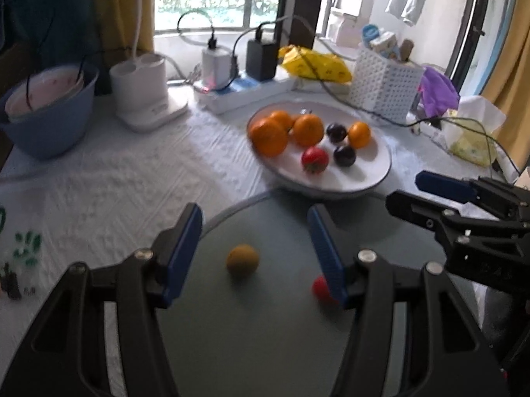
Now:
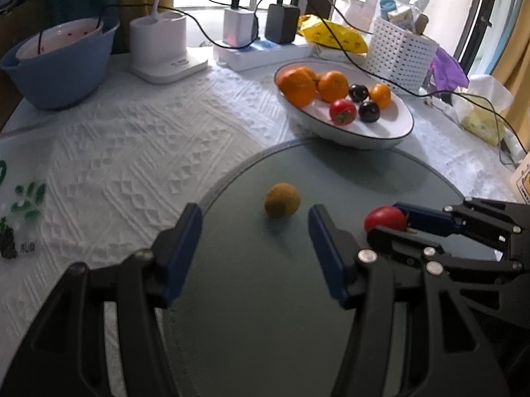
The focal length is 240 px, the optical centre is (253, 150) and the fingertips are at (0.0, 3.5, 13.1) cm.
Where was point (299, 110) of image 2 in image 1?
[268, 162]
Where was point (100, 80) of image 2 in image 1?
[86, 128]
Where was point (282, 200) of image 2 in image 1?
[241, 262]
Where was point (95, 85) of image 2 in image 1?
[82, 134]
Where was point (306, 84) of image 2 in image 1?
[276, 135]
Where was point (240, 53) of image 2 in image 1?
[218, 96]
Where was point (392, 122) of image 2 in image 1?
[370, 163]
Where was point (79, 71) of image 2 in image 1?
[63, 125]
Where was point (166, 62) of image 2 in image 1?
[147, 108]
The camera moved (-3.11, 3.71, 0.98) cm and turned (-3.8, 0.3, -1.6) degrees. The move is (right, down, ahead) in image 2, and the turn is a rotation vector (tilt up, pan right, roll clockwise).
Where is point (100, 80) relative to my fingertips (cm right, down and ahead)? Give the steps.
In image 1: (86, 128)
Lens distortion: too large to triangulate
Depth by eye ~ 24.9 cm
Right of the camera ~ -19.4 cm
Down from the camera ~ -8.9 cm
From the fingertips = (right, down, depth) - fingertips = (-19.4, -8.9, 24.9) - (0.0, 3.5, 13.1) = (-19.4, -12.4, 11.8) cm
Between the fingers? no
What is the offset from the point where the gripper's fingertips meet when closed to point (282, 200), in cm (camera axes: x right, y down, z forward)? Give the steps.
In image 1: (241, 262)
Lens distortion: small
Without the rotation = (241, 262) rotated by (3.8, -0.3, 1.6) degrees = (237, 243)
Shift in x = 237 - 282 = -45 px
Pixels from centre = 237 - 253 = -16 px
Depth = (focal length * move right - pixels from centre * move ahead) / shift = (240 * (-3.11) - (-16) * 0.98) / (-45) = (-746.4 - (-15.68)) / (-45) = -730.72 / (-45) = 16.2 cm
Right of the camera = (x - centre x) * depth / focal length = (282 - 253) * 16.2 / 240 = 2.0 cm
Down from the camera = (y - centre y) * depth / focal length = (200 - 150) * 16.2 / 240 = 3.4 cm
From the fingertips = (right, down, depth) - fingertips = (2.0, 3.4, 16.2) - (0.0, 3.5, 13.1) = (2.0, -0.1, 3.1) cm
Between the fingers? no
